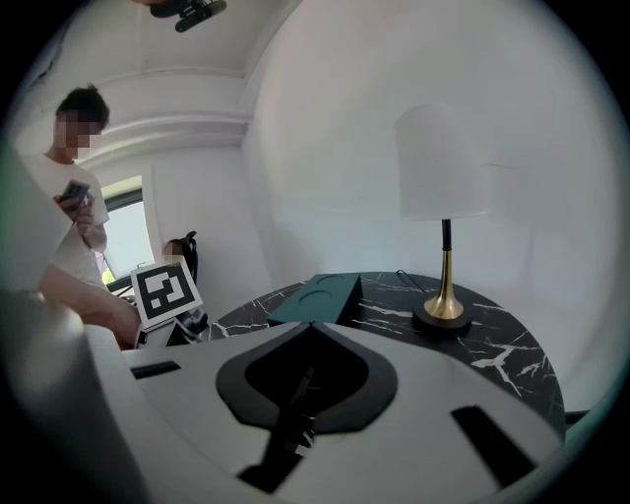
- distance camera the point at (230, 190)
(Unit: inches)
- 52.5 inches
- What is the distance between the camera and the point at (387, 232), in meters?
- 0.496 meters
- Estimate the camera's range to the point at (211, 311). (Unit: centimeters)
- 126.0 centimeters
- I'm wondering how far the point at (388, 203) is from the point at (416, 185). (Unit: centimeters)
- 29.8 centimeters
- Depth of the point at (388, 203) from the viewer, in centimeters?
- 46.0 centimeters
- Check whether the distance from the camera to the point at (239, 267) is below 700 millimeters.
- nope
